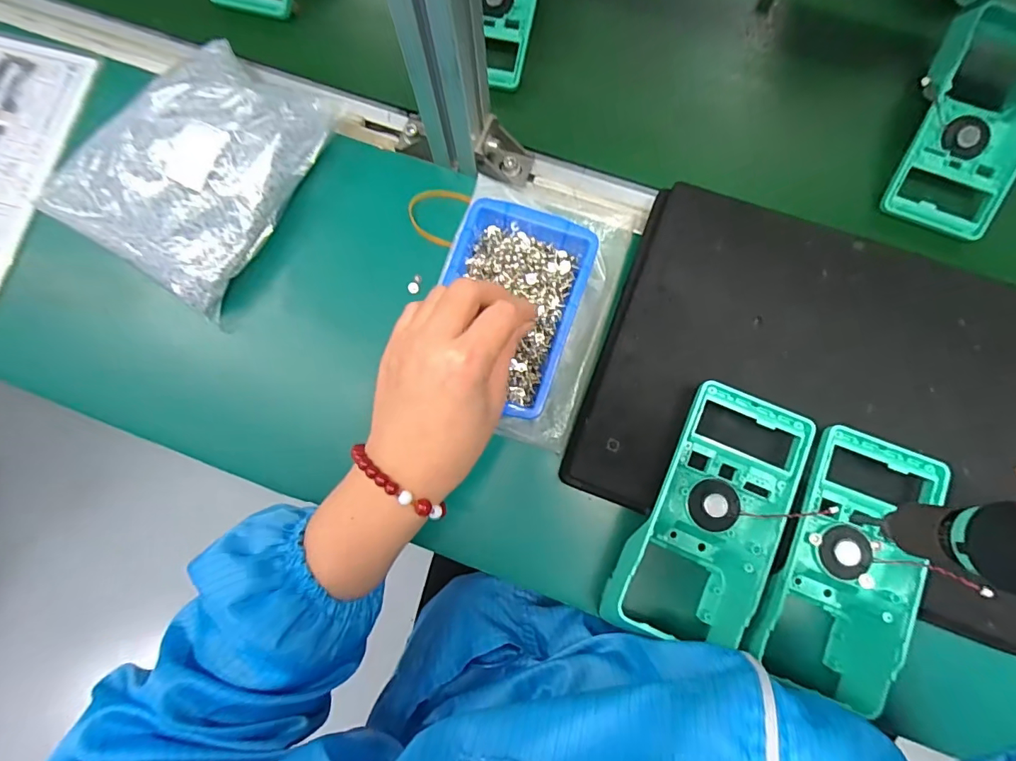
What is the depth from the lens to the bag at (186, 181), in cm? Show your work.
Opposite edges: (226, 40), (100, 245)
Real size across the line of sight ≈ 20.1 cm
Size in pixels = √((226 - 100)² + (245 - 40)²) = 241 px
Focal length ≈ 460 px
Distance from the camera = focal length × real size / size in pixels = 460 × 20.1 / 241 = 38.4 cm
